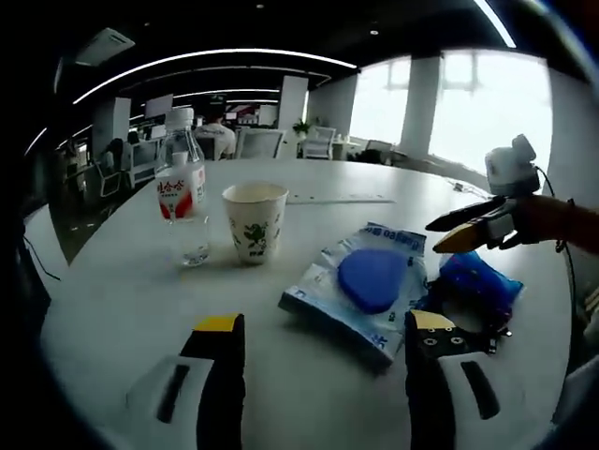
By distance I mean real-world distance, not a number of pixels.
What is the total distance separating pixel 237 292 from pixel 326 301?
0.089 meters

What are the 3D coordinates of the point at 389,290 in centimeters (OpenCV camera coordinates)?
(7.4, 6.1, 19.3)

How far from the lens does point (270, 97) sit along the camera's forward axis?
15.896ft

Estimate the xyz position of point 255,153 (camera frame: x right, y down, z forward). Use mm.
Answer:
(-534, -661, 1532)

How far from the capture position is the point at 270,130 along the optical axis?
4.795 ft

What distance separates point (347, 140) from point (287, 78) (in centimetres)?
301.8

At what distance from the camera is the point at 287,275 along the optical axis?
0.216 meters

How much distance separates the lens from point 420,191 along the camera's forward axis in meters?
0.673

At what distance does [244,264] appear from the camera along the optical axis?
0.221 m

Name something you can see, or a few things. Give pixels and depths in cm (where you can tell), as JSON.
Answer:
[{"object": "blue pouch", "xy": [478, 278], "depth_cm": 19.9}, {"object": "clear plastic packet", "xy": [317, 299]}, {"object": "patterned paper cup", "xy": [254, 221], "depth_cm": 19.3}, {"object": "black cable", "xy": [464, 323]}, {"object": "water bottle", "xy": [183, 193]}]

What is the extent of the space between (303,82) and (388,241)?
594.1 centimetres

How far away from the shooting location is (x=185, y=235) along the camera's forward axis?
0.181 m

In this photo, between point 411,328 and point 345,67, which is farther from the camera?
point 345,67

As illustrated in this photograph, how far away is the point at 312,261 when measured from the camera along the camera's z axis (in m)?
0.243

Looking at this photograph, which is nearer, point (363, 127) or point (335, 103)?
point (363, 127)

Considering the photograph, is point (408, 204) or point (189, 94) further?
point (189, 94)

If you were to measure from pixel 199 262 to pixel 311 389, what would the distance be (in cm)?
18.6

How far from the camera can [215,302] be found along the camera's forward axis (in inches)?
6.49
